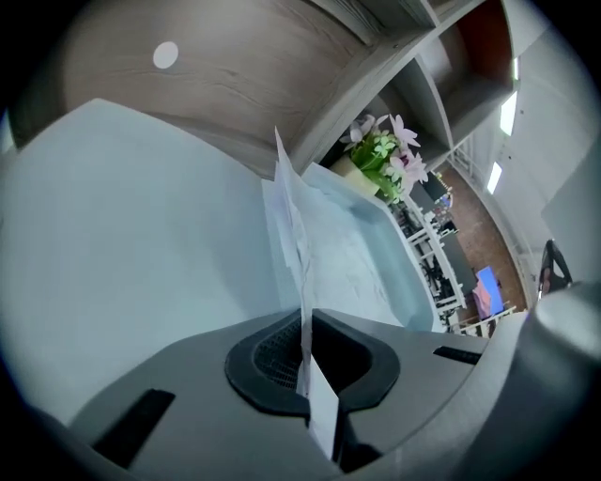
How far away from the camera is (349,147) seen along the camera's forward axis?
23.4cm

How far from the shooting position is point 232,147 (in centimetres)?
20.3

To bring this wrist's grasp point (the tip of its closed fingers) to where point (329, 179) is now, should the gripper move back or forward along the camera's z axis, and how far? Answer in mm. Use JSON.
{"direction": "forward", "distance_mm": 106}

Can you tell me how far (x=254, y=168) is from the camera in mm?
206

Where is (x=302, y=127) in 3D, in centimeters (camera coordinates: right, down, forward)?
(-0.1, -24.0, 25.4)

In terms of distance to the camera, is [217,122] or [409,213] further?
[409,213]

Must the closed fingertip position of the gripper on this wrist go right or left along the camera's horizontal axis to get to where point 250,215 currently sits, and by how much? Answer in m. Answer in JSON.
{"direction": "left", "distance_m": 0.070}

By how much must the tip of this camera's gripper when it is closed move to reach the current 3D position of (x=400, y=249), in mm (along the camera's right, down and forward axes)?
(188, -34, 144)

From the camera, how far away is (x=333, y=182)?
0.222 m

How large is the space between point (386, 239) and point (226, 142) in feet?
1.202

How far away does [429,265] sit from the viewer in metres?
3.023

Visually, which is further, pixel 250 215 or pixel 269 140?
pixel 269 140

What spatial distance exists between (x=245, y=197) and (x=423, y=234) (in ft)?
8.503

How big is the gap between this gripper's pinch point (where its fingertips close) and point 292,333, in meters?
0.031

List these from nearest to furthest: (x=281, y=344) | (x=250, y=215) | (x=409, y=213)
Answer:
(x=281, y=344), (x=250, y=215), (x=409, y=213)

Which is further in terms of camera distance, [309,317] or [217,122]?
[217,122]

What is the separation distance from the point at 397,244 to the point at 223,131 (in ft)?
1.348

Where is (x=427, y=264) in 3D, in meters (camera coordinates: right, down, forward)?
(3.353, 0.659, 3.076)

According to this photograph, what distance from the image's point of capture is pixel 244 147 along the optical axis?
0.717 ft

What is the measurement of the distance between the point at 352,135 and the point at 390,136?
0.066 meters

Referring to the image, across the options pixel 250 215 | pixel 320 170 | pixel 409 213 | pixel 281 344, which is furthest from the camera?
pixel 409 213

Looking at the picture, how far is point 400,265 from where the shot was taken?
0.815 ft

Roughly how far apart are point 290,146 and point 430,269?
4430 millimetres

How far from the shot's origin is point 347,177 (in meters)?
0.273

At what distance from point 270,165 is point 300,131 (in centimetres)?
11.7

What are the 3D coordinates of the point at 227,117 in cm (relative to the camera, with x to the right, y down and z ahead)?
(-14.8, -23.9, 20.5)

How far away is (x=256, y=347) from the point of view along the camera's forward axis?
0.183 feet
